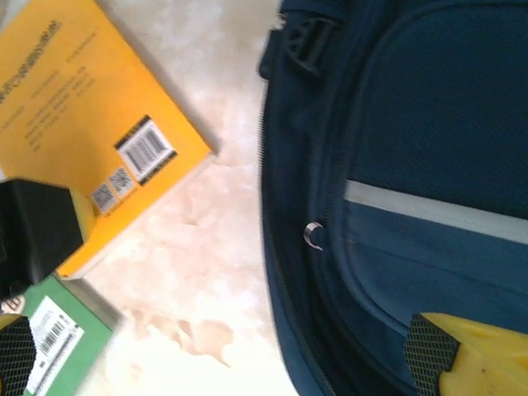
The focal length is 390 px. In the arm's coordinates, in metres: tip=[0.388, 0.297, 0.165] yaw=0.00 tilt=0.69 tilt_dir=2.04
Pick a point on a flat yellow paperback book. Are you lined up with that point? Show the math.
Flat yellow paperback book: at (70, 115)
Going straight down, the gripper lands at: (291, 291)
Error right in the image ≈ -0.168 m
Error up in the image ≈ 0.120 m
Image right, in the arm's axes = (cos(yaw), sin(yaw)) = (cos(0.00), sin(0.00)) = (1.000, 0.000)
Image up, in the arm's axes = (-sin(yaw), cos(yaw)) = (0.000, 1.000)
Move = error right × image right + error up × image up = -0.168 × (1.000, 0.000) + 0.120 × (0.000, 1.000) = (-0.168, 0.120) m
Target = tip + move = (0.388, 0.297) + (-0.168, 0.120) = (0.220, 0.417) m
Distance to move = √((-0.168)² + 0.120²) = 0.206 m
Lined up (within 0.02 m)? 0.206 ≥ 0.02, so no
